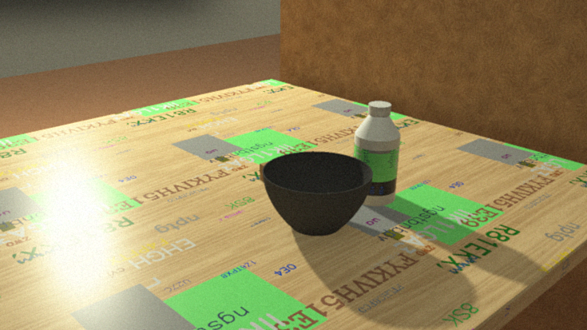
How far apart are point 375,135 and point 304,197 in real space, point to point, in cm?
16 cm
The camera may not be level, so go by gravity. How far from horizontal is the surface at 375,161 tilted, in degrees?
90°
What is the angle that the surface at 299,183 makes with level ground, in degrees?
62°
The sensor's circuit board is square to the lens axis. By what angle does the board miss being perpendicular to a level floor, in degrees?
22°
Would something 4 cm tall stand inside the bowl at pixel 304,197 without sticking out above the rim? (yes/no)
Yes
